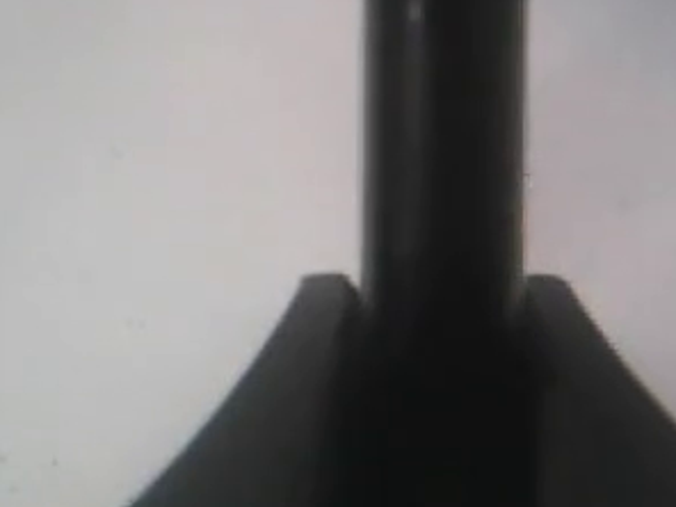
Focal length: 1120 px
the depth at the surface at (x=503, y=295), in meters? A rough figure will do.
0.10m
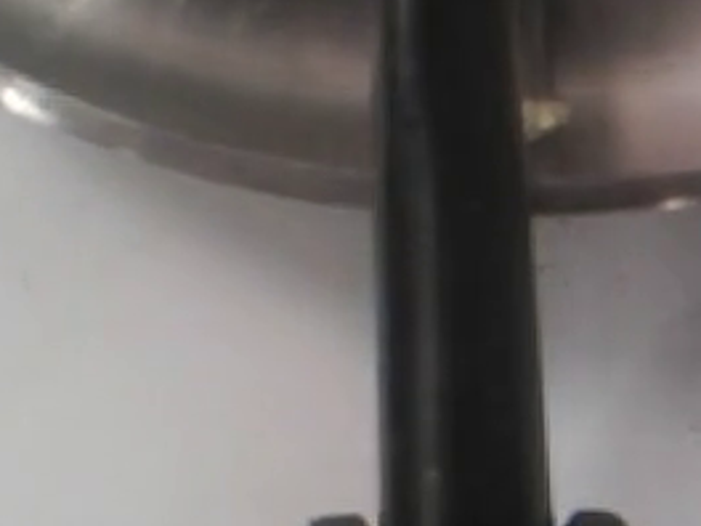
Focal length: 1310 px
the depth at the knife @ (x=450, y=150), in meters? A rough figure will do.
0.12m
